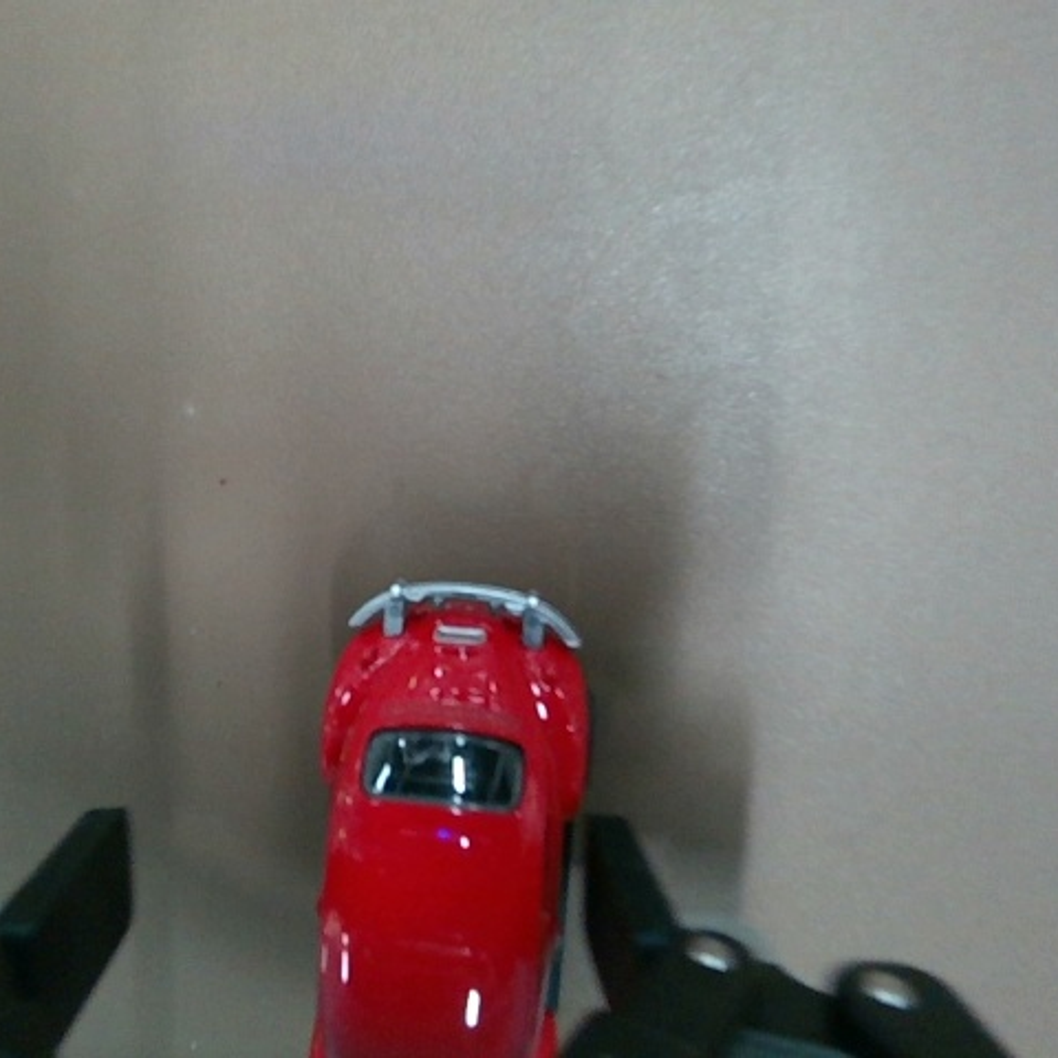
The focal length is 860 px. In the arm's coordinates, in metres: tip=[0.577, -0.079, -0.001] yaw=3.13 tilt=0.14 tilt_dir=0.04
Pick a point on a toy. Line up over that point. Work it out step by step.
Toy: at (450, 882)
Spot straight below the gripper: (365, 842)
Offset right in the image ≈ 0.021 m
Offset up in the image ≈ 0.016 m, ignoring height (the point only appears below the landing spot because of the viewpoint)
Image right, in the arm's axes = (cos(yaw), sin(yaw)) = (cos(3.13), sin(3.13)) = (-1.000, 0.012)
Image up, in the arm's axes = (-sin(yaw), cos(yaw)) = (-0.012, -1.000)
Move = offset right * image right + offset up * image up = 0.021 * (-1.000, 0.012) + 0.016 * (-0.012, -1.000) = (-0.021, -0.016) m
Target = tip + move = (0.577, -0.079) + (-0.021, -0.016) = (0.556, -0.095) m
Distance to move = sqrt((-0.021)^2 + (-0.016)^2) = 0.026 m
Lined up already (within 0.02 m)? 0.026 >= 0.02, so no
